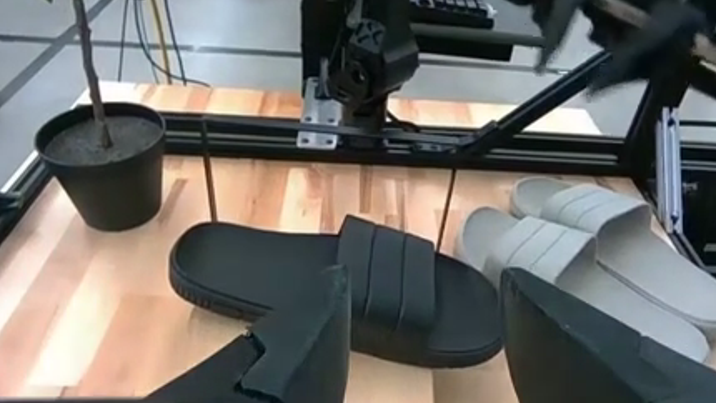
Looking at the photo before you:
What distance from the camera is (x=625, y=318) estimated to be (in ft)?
1.574

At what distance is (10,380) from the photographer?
43.8 cm

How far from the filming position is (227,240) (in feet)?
1.519

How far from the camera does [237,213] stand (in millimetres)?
606

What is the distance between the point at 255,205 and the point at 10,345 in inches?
10.35

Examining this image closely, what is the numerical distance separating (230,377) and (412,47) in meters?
0.587

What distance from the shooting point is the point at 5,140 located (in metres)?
2.133

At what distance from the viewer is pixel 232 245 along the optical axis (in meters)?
0.458

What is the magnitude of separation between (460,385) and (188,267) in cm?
24.5

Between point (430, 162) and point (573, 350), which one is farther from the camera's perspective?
point (430, 162)

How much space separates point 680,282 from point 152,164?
536 mm

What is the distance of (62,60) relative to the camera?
264.0cm

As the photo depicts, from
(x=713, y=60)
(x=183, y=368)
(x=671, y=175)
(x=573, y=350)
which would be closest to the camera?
(x=573, y=350)

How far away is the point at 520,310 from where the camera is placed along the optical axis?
0.092m

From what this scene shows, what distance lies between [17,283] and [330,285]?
52.7 cm

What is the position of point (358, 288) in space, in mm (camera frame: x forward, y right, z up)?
(384, 1, -62)

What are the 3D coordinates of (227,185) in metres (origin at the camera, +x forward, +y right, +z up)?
(0.641, -0.153, 0.019)

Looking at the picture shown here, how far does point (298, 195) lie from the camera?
63.7 cm

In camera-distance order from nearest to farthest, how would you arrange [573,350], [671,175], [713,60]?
1. [573,350]
2. [713,60]
3. [671,175]

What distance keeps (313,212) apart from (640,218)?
1.165 feet

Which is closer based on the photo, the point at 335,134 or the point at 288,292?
the point at 288,292

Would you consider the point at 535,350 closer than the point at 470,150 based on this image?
Yes

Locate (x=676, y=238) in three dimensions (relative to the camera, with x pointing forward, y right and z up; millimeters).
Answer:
(598, 364, -43)
